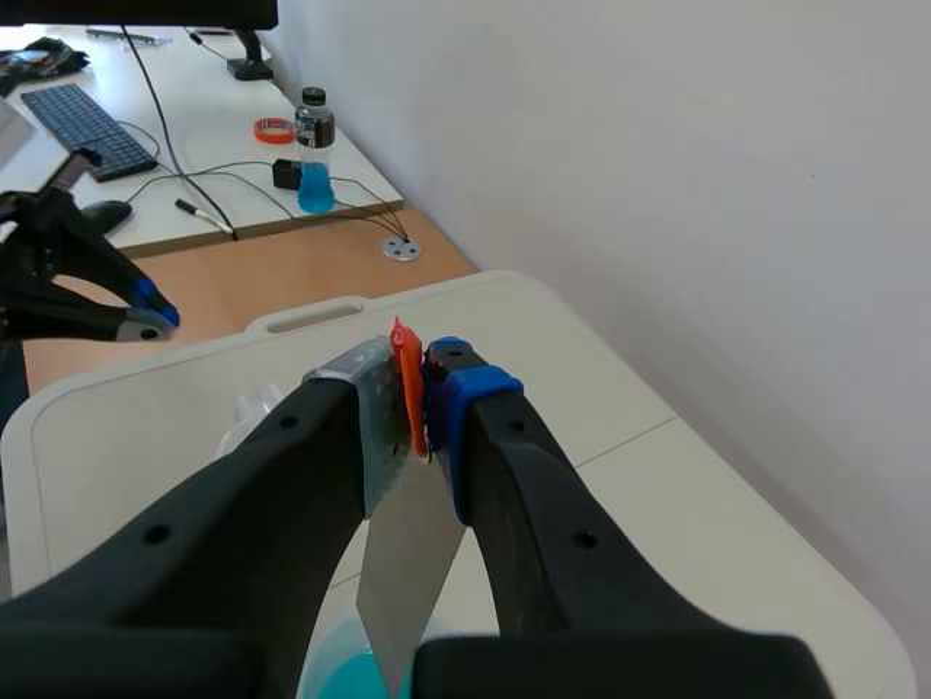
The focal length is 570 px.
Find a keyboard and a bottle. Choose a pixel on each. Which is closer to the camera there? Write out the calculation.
Keyboard: at (76, 120), depth ≈ 114.6 cm
Bottle: at (314, 124), depth ≈ 96.2 cm
Comparison: 96.2 < 114.6
Closer: bottle
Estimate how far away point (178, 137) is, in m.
1.187
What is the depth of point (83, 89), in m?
1.262
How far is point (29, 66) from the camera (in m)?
1.241
